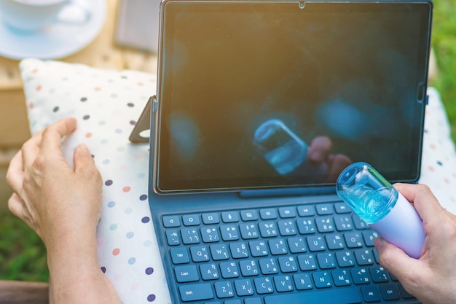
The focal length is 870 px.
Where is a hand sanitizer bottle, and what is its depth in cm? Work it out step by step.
Position in the image: (382, 207)
Edges: (344, 169), (422, 249)
Apparent size = sqrt((422 - 344)^2 + (249 - 169)^2) = 112 px
Real size ≈ 9.5 cm
Depth = focal length * real size / apparent size = 870 * 9.5 / 112 = 73.8 cm
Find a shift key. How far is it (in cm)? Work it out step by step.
Position in the image: (196, 291)
Edges: (180, 292), (213, 292)
Apparent size = 213 - 180 = 33 px
Real size ≈ 2.9 cm
Depth = focal length * real size / apparent size = 870 * 2.9 / 33 = 76.5 cm
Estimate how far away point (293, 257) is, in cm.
80.8
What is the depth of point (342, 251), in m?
0.821
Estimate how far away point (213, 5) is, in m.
0.795
